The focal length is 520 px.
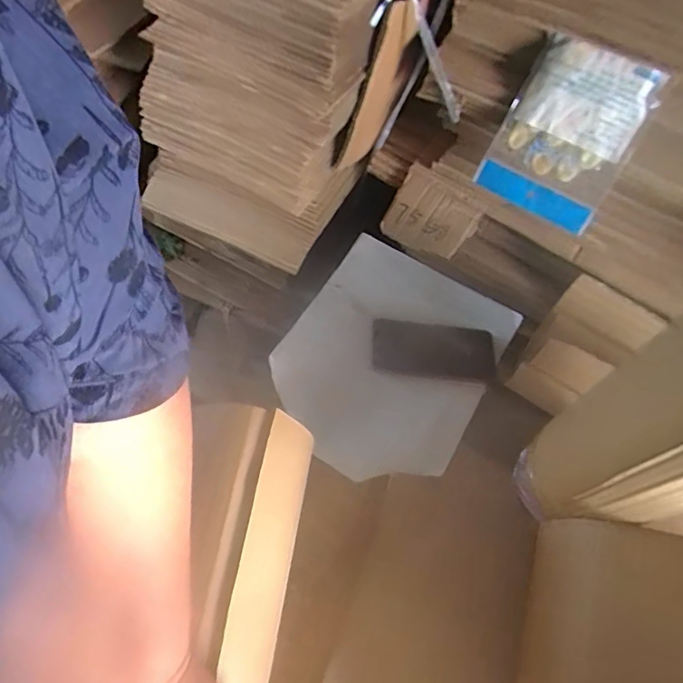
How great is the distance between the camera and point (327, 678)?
517mm

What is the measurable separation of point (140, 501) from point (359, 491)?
340 millimetres

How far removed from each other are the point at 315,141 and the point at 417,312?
0.256 metres

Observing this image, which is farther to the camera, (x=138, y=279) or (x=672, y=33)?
(x=672, y=33)

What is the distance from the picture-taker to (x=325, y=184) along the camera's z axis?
73.0 centimetres

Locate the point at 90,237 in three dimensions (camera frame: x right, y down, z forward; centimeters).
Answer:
(-10.3, -4.2, 21.3)

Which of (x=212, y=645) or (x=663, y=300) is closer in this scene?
(x=212, y=645)

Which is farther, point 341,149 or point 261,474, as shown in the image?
point 341,149

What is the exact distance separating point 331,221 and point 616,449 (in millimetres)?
505

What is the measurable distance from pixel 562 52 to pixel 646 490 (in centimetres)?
41.6

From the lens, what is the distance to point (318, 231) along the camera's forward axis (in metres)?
0.763

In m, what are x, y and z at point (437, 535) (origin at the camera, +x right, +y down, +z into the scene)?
(0.107, 0.218, 0.585)

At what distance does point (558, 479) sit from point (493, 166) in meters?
0.356

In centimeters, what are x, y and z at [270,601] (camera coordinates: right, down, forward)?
(-6.3, 23.0, 45.9)

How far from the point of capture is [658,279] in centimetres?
60.8

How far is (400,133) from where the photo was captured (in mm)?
741

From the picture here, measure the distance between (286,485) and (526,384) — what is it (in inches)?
12.58

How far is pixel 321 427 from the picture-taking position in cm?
63.7

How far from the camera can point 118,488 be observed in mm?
297

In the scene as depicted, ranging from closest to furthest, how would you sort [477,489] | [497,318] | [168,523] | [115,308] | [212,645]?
1. [115,308]
2. [168,523]
3. [212,645]
4. [477,489]
5. [497,318]

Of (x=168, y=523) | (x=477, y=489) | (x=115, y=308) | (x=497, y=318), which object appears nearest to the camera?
(x=115, y=308)

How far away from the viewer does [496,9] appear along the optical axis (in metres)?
0.517

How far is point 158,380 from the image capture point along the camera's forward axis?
0.292 meters
